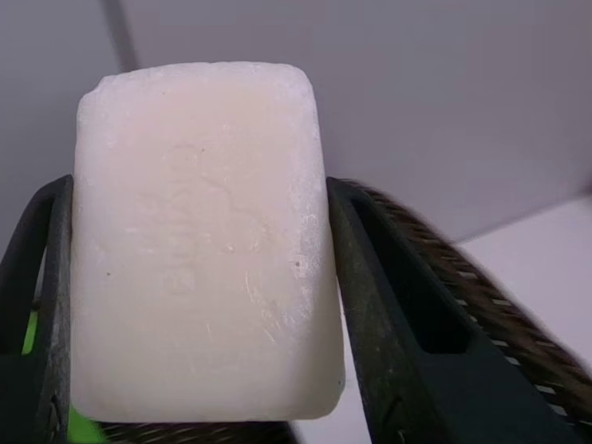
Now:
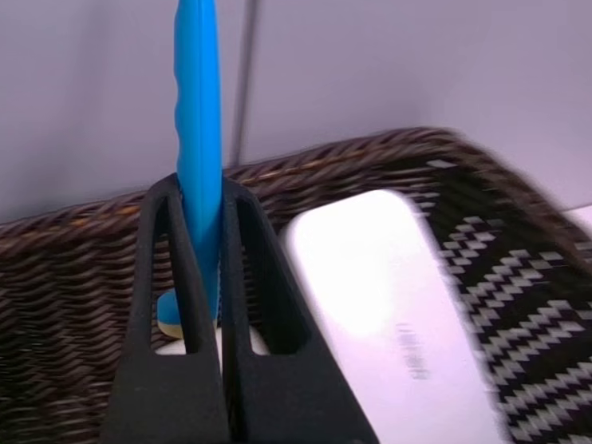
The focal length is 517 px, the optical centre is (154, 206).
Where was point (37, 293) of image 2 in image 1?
hidden
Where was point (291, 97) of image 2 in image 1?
hidden
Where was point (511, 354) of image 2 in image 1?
hidden
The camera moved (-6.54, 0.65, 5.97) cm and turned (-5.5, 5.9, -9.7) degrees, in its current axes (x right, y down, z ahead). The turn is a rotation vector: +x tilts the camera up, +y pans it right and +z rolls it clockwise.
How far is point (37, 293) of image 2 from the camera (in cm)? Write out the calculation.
In image 1: hidden, so can't triangulate
Depth ≈ 22.0 cm
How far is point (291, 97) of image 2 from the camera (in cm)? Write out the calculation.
In image 1: hidden, so can't triangulate
Depth ≈ 21.1 cm
